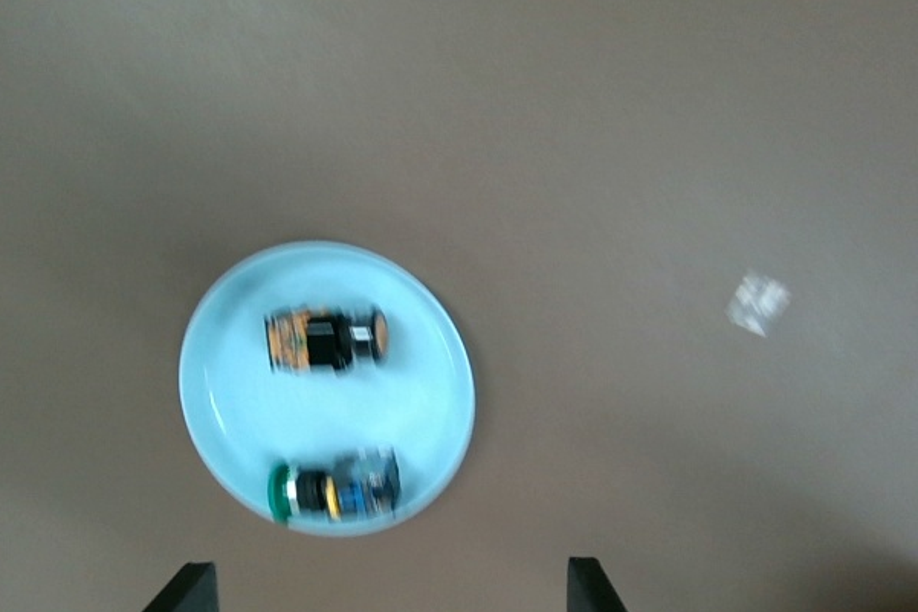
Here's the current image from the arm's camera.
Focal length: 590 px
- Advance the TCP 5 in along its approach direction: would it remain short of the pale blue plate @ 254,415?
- yes
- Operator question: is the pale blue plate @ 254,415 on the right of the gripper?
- no
